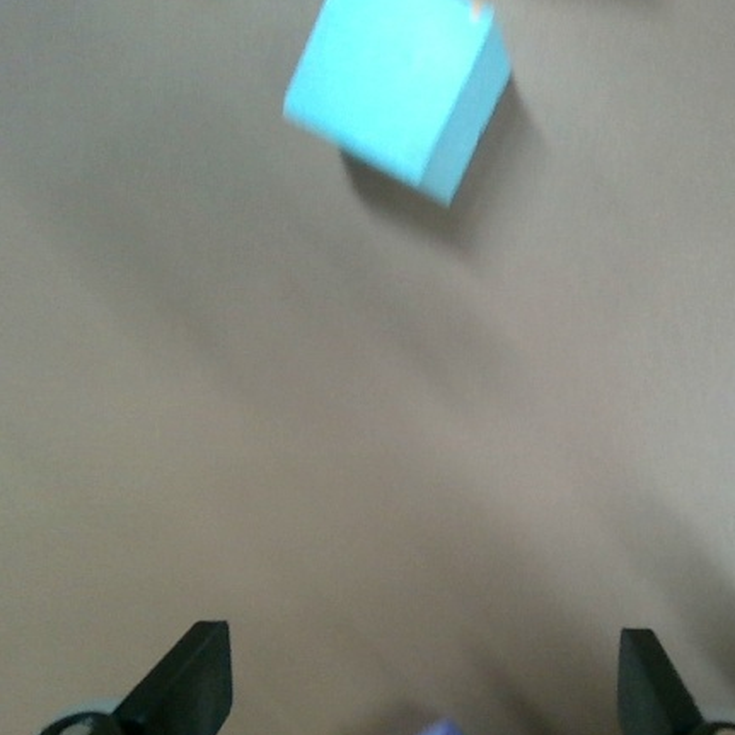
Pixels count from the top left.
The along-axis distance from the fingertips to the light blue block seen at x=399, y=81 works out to 8.3 centimeters.
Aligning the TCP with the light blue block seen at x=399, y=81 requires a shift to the left.
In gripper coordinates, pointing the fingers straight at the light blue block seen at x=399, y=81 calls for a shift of 1.4 centimeters left and 17.2 centimeters up.
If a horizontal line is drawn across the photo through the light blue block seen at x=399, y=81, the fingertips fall below it.
